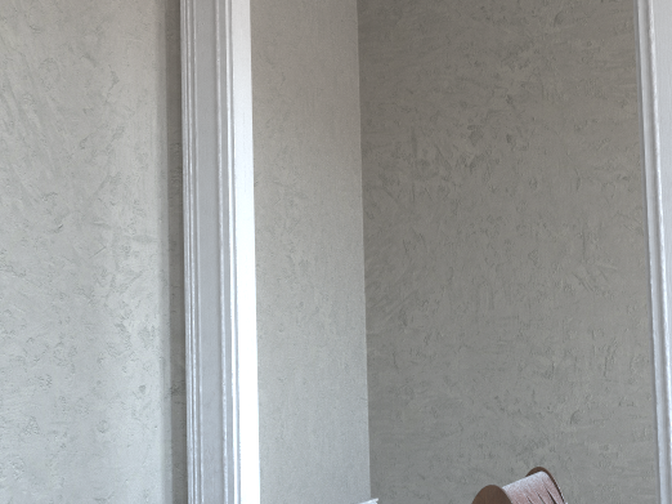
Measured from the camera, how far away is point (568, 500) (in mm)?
6143

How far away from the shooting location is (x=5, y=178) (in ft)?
11.6

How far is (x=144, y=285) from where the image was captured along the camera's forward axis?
429cm

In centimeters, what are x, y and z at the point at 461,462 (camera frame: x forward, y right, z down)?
(637, 71, 118)

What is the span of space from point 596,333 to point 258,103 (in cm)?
226

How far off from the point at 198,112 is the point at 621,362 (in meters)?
2.88

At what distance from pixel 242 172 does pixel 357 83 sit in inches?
97.3

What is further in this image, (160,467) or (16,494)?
(160,467)

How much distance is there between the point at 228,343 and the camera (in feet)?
14.2

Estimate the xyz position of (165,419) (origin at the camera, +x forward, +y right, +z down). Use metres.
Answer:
(4.36, -0.65, 0.64)

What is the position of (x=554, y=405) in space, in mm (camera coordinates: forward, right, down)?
(6227, 1204, 845)

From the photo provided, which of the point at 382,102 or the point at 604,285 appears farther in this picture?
the point at 382,102

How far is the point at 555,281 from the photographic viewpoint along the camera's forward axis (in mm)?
6299

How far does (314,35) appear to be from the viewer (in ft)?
20.3

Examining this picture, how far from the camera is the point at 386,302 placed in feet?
21.8

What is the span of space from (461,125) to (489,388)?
4.97 ft

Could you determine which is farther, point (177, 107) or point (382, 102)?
point (382, 102)

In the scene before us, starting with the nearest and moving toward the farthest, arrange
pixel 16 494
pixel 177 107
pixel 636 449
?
1. pixel 16 494
2. pixel 177 107
3. pixel 636 449

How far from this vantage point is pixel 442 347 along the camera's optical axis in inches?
255

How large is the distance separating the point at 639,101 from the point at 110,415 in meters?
2.14

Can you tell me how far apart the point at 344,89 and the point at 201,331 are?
259 cm

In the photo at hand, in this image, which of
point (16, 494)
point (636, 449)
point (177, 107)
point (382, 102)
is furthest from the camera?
point (382, 102)

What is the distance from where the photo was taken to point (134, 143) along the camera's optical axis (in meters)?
4.30
